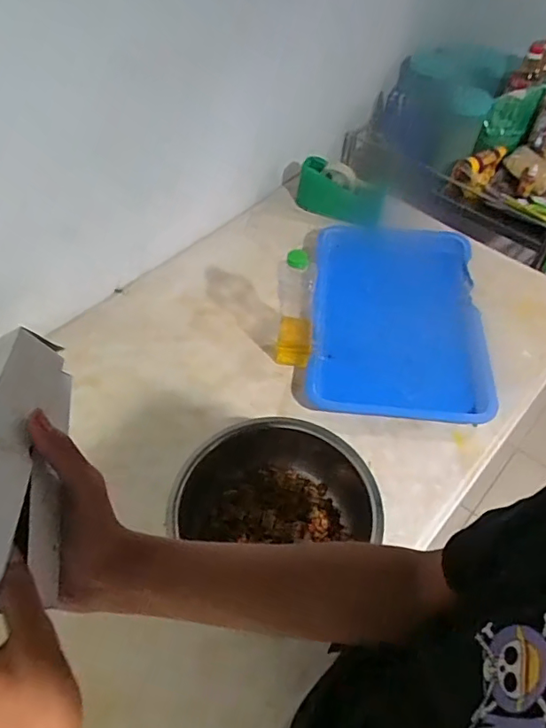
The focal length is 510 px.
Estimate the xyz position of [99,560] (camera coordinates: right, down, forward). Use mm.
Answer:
(-121, 137, 359)

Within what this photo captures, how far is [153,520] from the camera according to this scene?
2.646ft

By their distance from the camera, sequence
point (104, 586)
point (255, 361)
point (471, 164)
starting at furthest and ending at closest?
point (471, 164) > point (255, 361) > point (104, 586)

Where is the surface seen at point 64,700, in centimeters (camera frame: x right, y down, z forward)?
(-11.0, 17.7, 27.1)

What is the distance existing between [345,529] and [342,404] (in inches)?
8.33

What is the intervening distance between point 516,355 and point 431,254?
0.269 metres

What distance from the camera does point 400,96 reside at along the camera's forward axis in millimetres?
1263

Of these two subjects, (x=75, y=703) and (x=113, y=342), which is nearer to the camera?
(x=75, y=703)

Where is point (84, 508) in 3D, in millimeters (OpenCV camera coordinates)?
(-130, 100, 354)

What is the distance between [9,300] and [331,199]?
0.715m

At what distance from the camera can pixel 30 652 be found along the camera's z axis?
275mm

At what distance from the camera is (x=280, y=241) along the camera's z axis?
1170 millimetres

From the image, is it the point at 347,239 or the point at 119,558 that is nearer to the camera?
the point at 119,558

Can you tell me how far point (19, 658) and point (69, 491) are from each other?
103mm

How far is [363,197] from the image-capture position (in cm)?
115.7

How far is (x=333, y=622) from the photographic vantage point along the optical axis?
393mm

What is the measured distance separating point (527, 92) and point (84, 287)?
1121 mm

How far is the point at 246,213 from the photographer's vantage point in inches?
45.55

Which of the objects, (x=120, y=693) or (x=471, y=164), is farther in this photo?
(x=471, y=164)

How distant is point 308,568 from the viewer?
1.321ft

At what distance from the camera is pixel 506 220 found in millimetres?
1178

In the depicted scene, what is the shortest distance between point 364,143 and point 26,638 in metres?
1.408

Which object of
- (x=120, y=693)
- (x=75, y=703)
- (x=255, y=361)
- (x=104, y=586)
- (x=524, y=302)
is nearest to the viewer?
(x=75, y=703)
